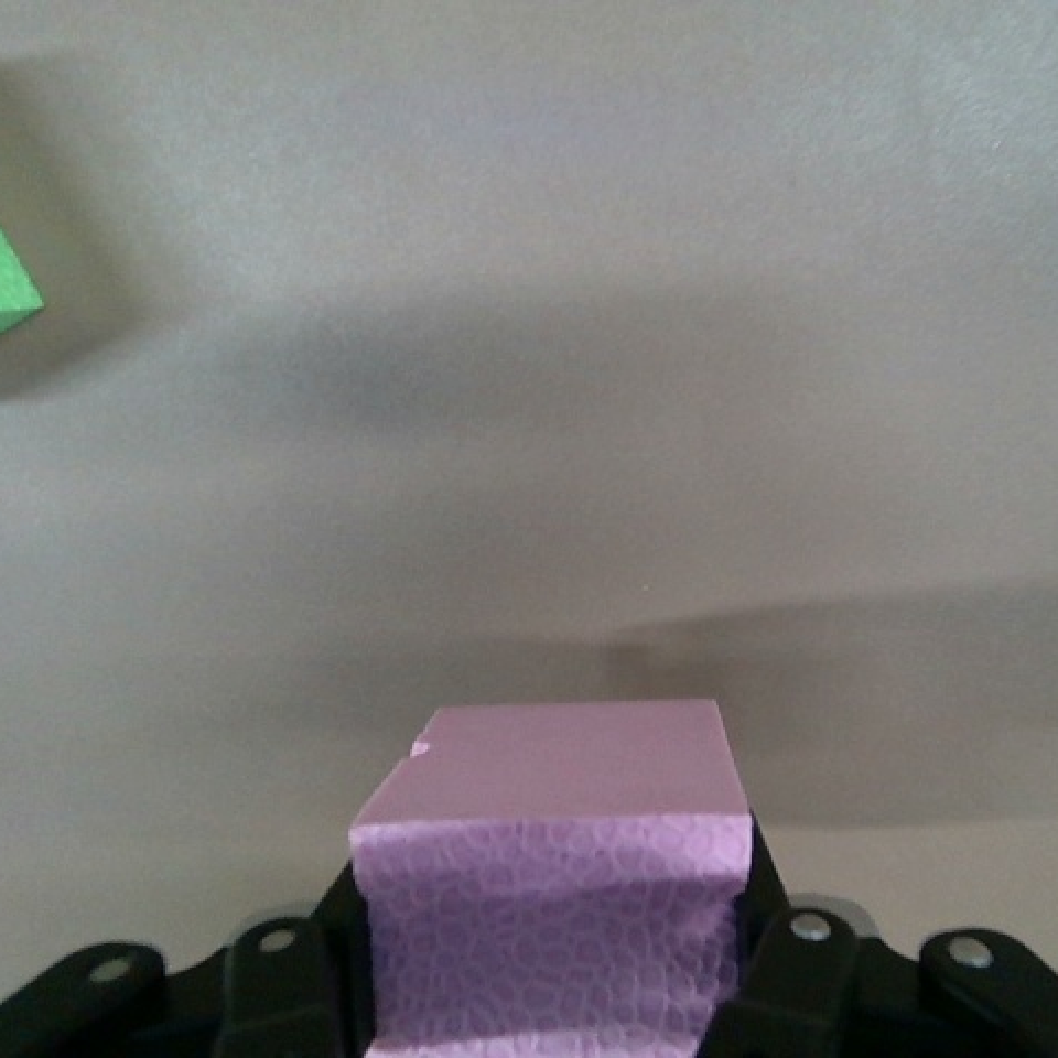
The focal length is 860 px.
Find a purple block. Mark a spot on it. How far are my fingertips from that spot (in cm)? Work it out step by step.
Where the fingertips would meet: pixel (568, 843), depth ≈ 16.4 cm
Purple block: pixel (554, 858), depth ≈ 11.9 cm
Forward = object depth - fingertip depth = 11.9 - 16.4 = -4.5 cm
Right of the fingertips ≈ 0.1 cm
Down from the fingertips ≈ -1.4 cm
Distance = √(forward² + right² + down²) = √((-4.5)² + 0.1² + (-1.4)²) = 4.7 cm
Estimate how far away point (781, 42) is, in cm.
17.2
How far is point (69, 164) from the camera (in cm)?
20.2
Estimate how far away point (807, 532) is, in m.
0.206
